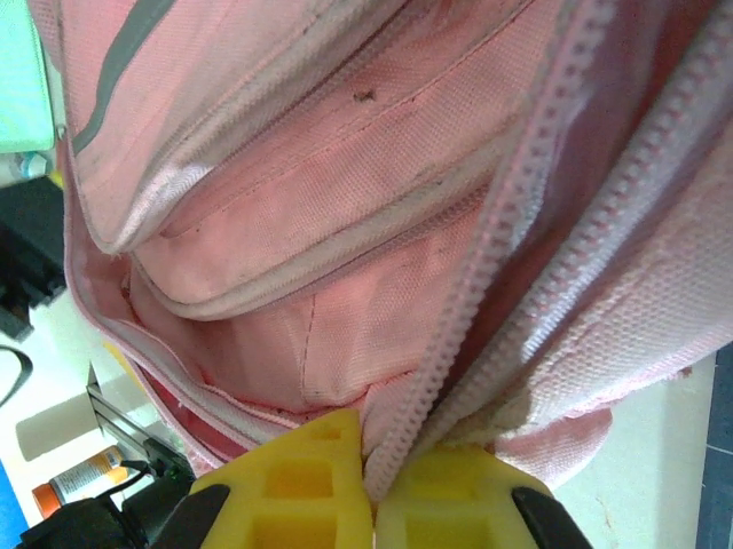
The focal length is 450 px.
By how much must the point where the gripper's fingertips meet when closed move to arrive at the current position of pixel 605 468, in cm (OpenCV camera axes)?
(9.2, 4.2, 7.8)

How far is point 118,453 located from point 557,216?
751 millimetres

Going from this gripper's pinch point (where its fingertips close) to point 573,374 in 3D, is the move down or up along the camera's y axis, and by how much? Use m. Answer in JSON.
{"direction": "up", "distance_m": 0.019}

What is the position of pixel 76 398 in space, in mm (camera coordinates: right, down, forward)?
(-447, 197, 694)

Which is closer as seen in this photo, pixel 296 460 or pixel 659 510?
pixel 296 460

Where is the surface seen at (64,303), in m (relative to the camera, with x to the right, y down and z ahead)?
(-0.450, 0.047, 0.671)

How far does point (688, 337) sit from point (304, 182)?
87 mm

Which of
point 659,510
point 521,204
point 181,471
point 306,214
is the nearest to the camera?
point 521,204

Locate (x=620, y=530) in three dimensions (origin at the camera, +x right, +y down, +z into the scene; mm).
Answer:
(102, 102, 176)

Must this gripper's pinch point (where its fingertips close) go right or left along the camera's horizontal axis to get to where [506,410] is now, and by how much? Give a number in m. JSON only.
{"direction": "right", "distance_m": 0.021}

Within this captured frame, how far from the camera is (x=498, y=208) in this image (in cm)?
5.5

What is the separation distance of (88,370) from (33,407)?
0.084m

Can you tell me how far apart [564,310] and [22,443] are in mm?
817

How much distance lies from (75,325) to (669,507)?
763 mm

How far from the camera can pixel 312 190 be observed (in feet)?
0.376

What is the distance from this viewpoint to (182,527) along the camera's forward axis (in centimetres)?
5.4

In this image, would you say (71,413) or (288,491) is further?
(71,413)

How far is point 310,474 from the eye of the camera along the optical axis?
72 mm

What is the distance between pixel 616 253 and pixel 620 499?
15.7 centimetres

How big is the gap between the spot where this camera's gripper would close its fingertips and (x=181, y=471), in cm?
48.3

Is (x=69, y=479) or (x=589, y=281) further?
(x=69, y=479)

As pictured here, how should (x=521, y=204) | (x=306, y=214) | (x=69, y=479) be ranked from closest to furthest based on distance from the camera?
(x=521, y=204) < (x=306, y=214) < (x=69, y=479)

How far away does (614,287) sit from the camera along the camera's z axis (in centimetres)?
6.1

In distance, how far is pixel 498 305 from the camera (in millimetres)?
66

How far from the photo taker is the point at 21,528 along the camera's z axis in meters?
0.647

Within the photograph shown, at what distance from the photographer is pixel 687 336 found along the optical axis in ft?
0.211

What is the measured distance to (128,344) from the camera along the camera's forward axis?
147 millimetres
